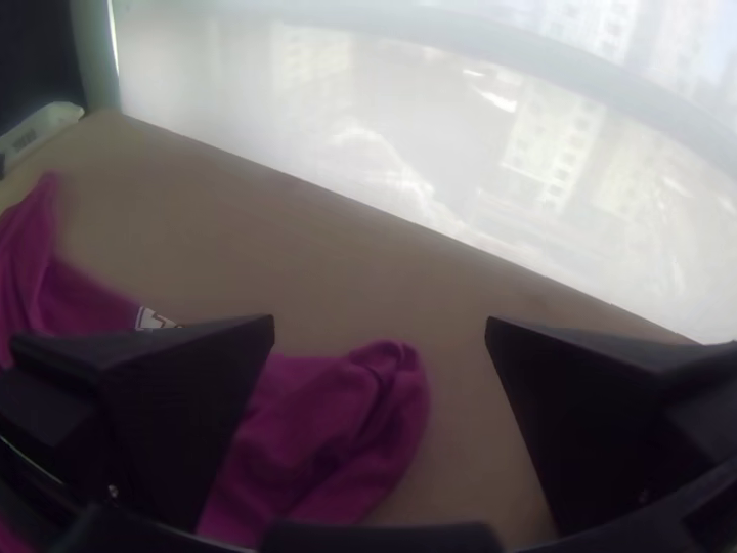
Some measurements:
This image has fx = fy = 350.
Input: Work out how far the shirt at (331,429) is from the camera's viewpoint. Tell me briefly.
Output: 0.192 meters, roughly.
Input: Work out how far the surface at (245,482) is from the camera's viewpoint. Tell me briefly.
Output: 0.169 meters, roughly.
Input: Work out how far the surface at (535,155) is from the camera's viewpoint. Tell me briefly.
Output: 0.442 meters, roughly.
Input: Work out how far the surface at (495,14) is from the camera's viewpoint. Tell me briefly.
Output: 0.339 meters, roughly.
